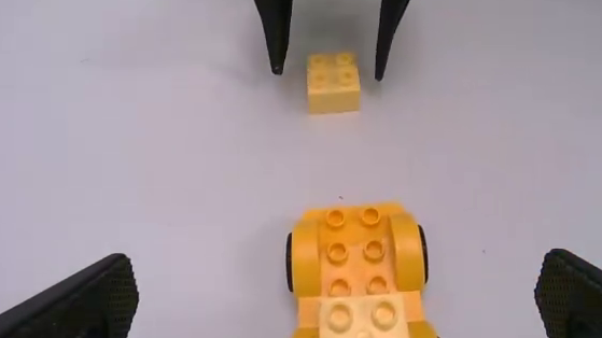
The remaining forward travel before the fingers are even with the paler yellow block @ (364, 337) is 3.0 centimeters.
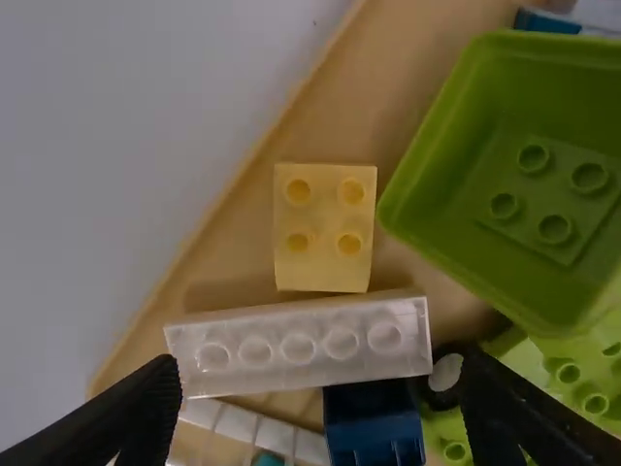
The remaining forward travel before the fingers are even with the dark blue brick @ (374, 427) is 1.7 centimeters.
